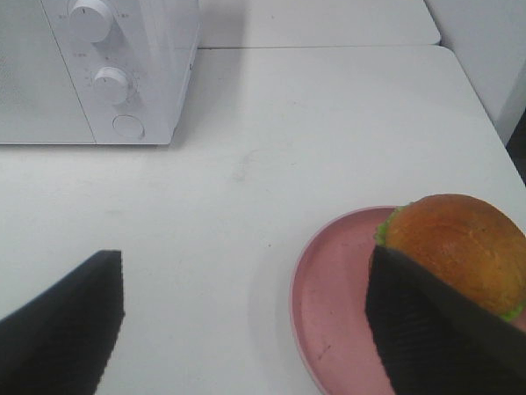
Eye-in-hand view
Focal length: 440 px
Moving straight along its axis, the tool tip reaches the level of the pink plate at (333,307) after 22.4 cm.
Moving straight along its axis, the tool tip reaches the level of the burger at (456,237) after 18.2 cm.
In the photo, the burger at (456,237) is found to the right of the gripper.
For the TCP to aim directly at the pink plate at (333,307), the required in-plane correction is 8.4 cm to the right and 18.9 cm down.
